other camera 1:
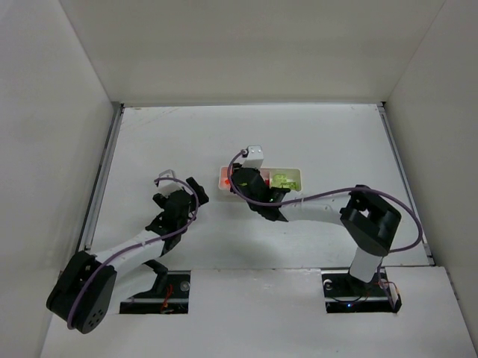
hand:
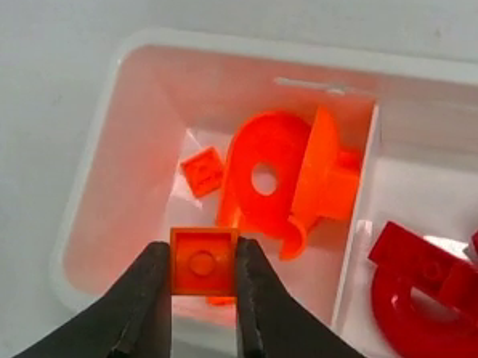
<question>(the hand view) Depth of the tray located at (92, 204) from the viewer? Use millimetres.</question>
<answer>210 mm</answer>
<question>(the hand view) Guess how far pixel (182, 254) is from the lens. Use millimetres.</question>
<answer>141 mm</answer>
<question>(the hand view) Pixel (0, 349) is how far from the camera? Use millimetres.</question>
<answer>264 mm</answer>
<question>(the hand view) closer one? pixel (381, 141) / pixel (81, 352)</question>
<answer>pixel (81, 352)</answer>
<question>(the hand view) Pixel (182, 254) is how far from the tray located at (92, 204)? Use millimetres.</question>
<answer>78 mm</answer>
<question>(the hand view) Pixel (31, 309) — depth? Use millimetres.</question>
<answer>266 mm</answer>
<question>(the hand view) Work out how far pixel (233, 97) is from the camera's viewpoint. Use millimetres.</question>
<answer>233 mm</answer>
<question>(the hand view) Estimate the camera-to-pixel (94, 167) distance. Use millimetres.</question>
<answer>208 mm</answer>
